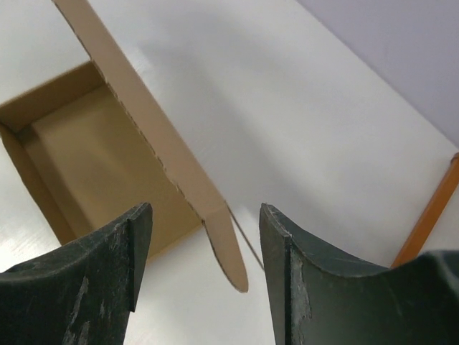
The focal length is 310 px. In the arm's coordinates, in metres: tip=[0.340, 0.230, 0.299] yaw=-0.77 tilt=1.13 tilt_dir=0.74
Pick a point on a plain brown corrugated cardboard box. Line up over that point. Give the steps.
Plain brown corrugated cardboard box: pixel (102, 157)
Going straight down, the gripper lands at: (185, 238)
Gap right in the picture ~ -0.118 m
Gap up in the picture ~ 0.109 m
Picture right, in the arm's axes = (cos(yaw), sin(yaw)) = (cos(-0.77), sin(-0.77)) = (0.718, -0.696)
Picture up, in the arm's axes = (-sin(yaw), cos(yaw)) = (0.696, 0.718)
Move = gap right * picture right + gap up * picture up = -0.118 * (0.718, -0.696) + 0.109 * (0.696, 0.718) = (-0.009, 0.160) m
New position = tip + move = (0.340, 0.230) + (-0.009, 0.160) = (0.331, 0.390) m
Distance to move = sqrt((-0.009)**2 + 0.160**2) = 0.160 m
Lined up before the move (within 0.02 m)? 0.160 >= 0.02, so no
